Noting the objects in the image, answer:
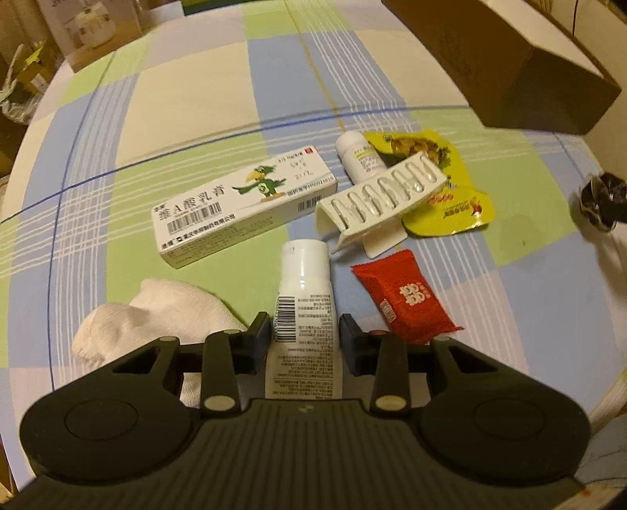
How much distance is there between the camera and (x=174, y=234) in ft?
0.571

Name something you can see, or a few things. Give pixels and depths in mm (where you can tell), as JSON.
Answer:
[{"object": "white sock", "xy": [157, 314]}, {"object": "small white bottle", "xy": [359, 157], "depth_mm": 199}, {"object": "white tube", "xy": [304, 298], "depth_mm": 146}, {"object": "yellow snack pouch", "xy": [443, 196]}, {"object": "red packet", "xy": [406, 298], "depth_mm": 159}, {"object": "white medicine box", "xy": [243, 208], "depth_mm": 181}]

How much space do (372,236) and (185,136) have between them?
18.8 cm

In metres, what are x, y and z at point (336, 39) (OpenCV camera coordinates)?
(0.039, -0.270, 0.305)

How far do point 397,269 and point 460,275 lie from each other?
0.186ft

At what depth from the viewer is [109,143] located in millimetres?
240

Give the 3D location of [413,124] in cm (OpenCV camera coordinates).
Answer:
(10.2, -11.9, 24.7)

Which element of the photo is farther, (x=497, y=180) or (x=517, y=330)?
(x=497, y=180)

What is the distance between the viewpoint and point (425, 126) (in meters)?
0.247

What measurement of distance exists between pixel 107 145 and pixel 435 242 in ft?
1.053

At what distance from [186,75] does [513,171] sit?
1.208 feet

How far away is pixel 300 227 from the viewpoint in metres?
0.205

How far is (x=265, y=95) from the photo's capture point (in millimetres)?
258

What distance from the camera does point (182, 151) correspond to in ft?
0.764

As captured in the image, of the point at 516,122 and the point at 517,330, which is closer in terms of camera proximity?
the point at 517,330

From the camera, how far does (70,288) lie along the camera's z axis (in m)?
0.184

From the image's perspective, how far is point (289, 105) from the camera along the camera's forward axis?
0.829ft
